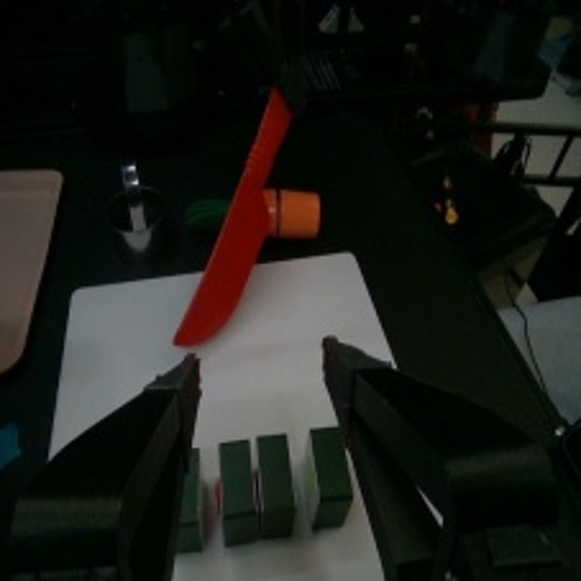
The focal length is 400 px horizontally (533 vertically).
For a 3.3 cm opening, is the dark green block near (277,500) narrow enough?
=> yes
Out of the dark green block near (277,500) and the white cutting board, which one is the farther away?
=> the white cutting board
